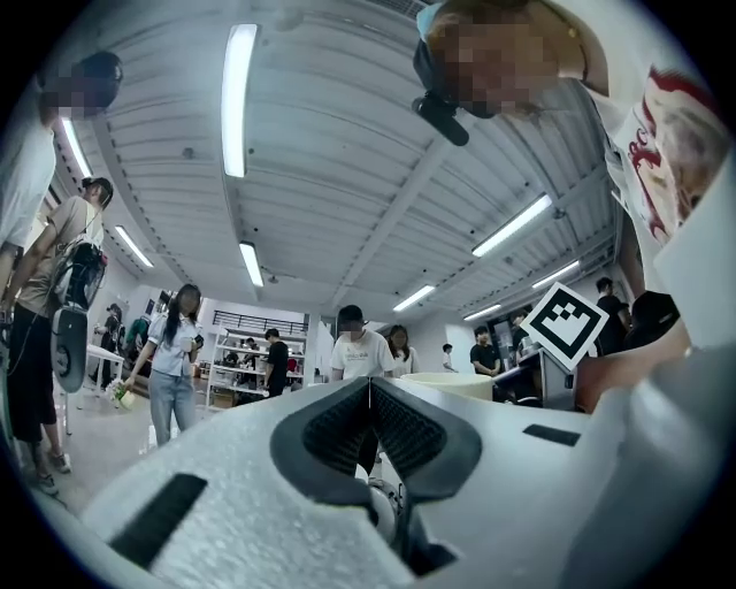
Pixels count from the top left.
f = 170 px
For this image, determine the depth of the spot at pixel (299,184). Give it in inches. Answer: 65.9
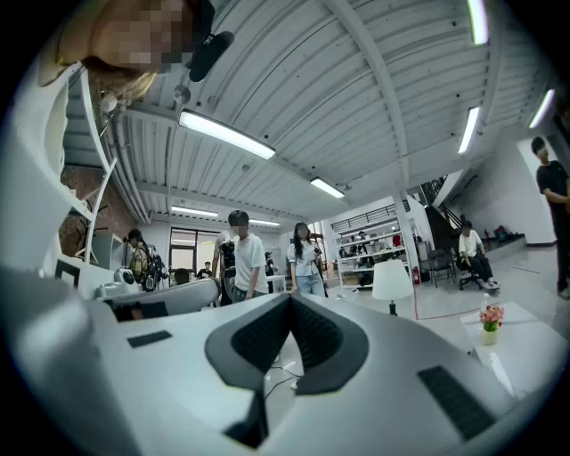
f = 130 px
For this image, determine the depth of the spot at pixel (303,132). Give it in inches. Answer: 69.8
